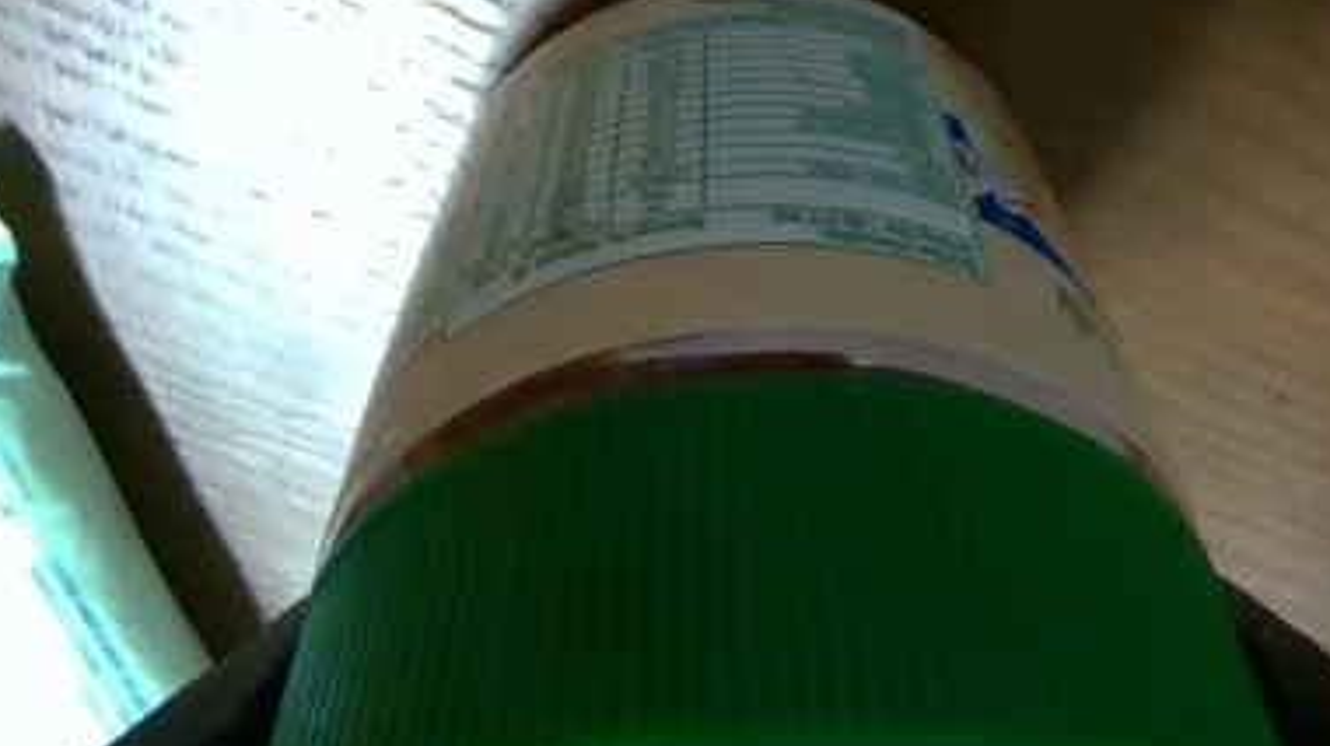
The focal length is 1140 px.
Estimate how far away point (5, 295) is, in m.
0.129
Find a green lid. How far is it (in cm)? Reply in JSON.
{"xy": [771, 639], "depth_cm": 5.6}
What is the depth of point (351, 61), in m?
0.121
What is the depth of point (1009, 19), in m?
0.120
